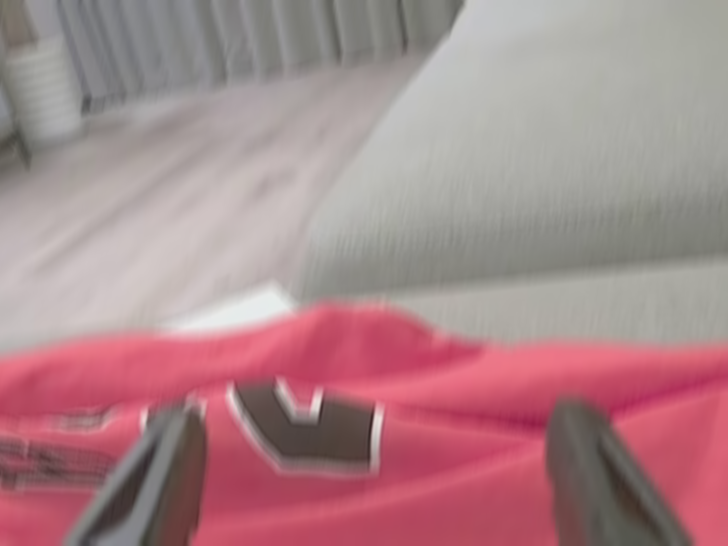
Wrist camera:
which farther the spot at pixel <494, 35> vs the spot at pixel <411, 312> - the spot at pixel <494, 35>
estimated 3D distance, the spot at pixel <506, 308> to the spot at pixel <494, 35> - 3.1 ft
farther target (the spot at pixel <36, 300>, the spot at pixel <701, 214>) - the spot at pixel <36, 300>
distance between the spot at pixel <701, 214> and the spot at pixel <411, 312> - 0.9 ft
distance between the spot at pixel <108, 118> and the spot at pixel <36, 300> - 7.3 ft
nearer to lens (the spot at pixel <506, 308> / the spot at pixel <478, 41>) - the spot at pixel <506, 308>
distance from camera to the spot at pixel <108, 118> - 12.5 ft
